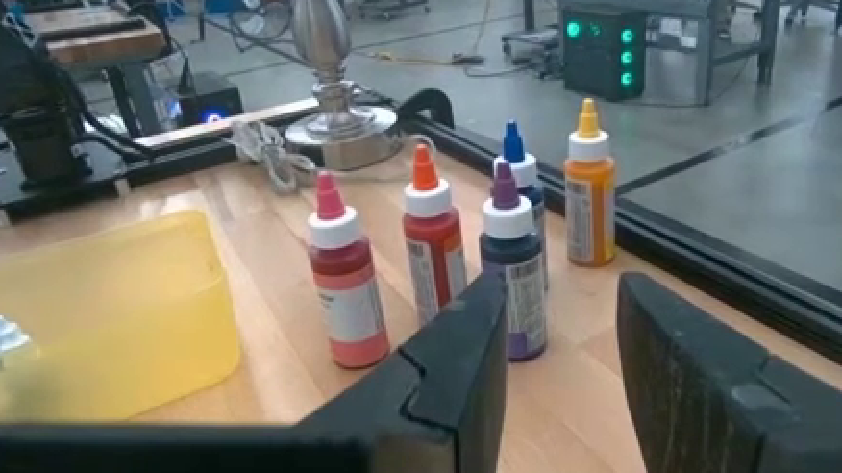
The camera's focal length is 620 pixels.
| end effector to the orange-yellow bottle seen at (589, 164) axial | 32 cm |
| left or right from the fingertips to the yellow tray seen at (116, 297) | left |
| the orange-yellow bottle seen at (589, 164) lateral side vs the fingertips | right |
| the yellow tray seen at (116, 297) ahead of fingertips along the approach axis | 29 cm |
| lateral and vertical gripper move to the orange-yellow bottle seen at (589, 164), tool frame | right: 5 cm and down: 6 cm |
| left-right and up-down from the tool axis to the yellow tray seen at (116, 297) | left: 27 cm and down: 15 cm |
